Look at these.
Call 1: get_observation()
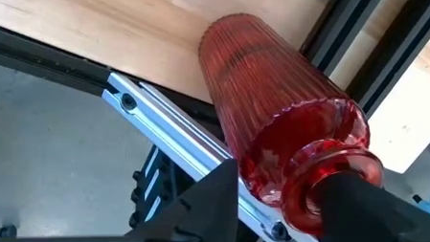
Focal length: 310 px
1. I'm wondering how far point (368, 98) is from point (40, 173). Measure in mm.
1306
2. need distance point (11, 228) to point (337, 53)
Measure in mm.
1547
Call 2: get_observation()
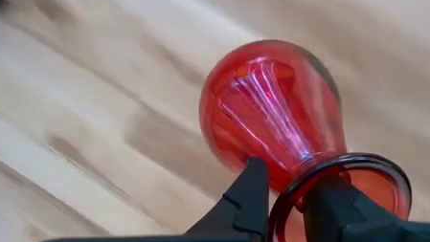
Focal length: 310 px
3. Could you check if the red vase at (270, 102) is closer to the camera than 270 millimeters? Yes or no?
yes
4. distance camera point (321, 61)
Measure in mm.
211
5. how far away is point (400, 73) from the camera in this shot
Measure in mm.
198
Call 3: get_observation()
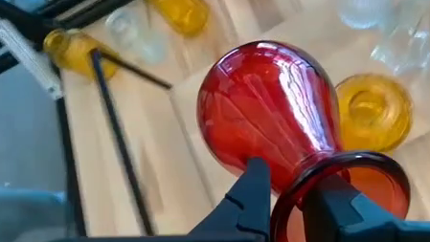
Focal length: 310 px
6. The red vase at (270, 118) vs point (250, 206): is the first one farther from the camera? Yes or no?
yes
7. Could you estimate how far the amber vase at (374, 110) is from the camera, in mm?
232
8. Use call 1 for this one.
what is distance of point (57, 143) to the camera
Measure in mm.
1197
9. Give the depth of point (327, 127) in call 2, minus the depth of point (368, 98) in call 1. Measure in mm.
-112
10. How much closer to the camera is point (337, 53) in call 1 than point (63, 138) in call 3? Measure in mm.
349
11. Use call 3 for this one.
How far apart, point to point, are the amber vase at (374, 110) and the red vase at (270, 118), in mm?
157
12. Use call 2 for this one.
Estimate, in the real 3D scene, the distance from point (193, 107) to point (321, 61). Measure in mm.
103
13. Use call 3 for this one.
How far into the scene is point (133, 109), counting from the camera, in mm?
502
